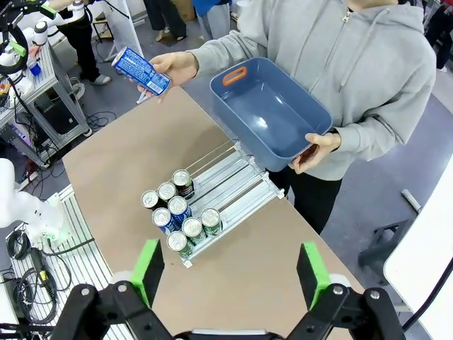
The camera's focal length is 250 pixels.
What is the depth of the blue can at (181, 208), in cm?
67.1
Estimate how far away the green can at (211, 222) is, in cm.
63.8
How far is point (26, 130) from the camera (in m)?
1.767
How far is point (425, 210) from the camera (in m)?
0.764
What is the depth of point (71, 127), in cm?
185.3
